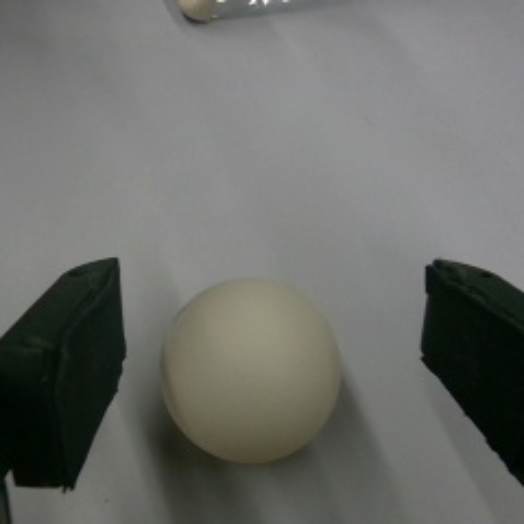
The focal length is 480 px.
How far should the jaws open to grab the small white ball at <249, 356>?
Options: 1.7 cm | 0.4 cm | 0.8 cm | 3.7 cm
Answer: 3.7 cm
